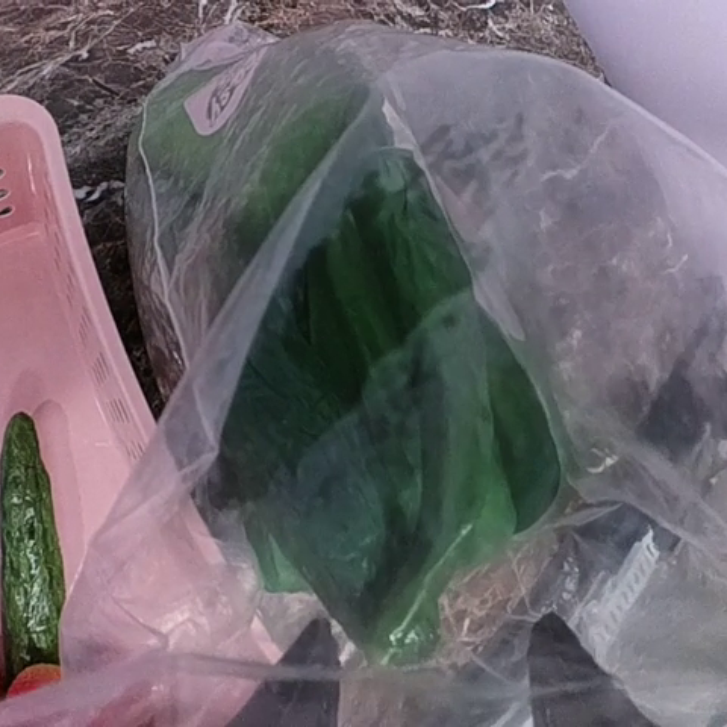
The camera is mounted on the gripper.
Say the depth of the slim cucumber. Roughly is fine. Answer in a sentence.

It's about 140 millimetres away.

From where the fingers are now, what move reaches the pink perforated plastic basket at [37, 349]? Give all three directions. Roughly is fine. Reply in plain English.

Should be 160 millimetres to the left, 23 millimetres up and 96 millimetres forward.

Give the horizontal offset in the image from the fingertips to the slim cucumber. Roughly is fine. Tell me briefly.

From here, 144 millimetres to the left.

